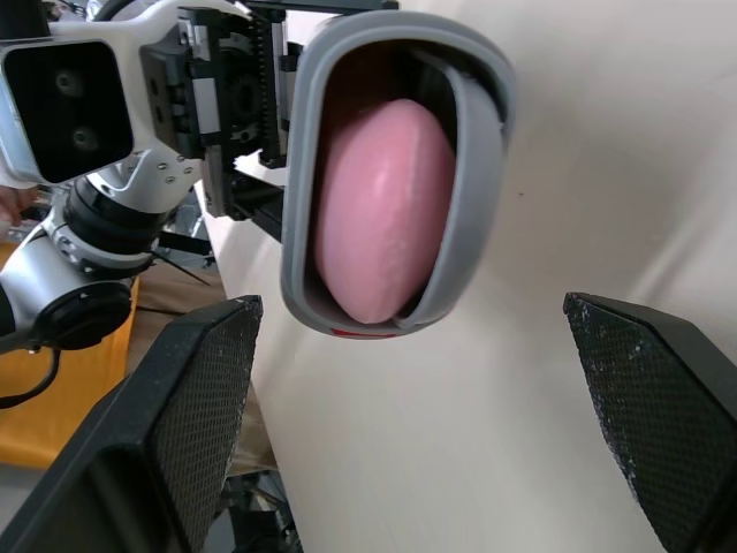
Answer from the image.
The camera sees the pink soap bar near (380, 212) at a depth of 7.2 centimetres.
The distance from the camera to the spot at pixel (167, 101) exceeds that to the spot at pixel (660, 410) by 8.9 centimetres.
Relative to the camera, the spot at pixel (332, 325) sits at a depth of 9.3 centimetres.
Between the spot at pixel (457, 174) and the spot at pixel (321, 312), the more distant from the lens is the spot at pixel (321, 312).
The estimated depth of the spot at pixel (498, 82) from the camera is 7.7 centimetres.
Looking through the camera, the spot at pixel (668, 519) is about 6.7 centimetres away.
